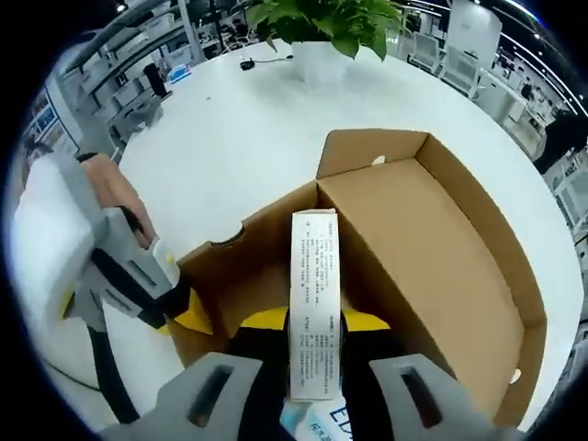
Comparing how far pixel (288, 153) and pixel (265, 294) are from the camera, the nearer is pixel (265, 294).
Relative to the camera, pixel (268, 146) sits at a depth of 299 mm.
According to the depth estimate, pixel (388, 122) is 320 mm from the camera.
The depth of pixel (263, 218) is 134 mm.
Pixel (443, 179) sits 184 mm from the camera.
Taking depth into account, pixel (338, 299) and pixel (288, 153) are 244 mm apart.
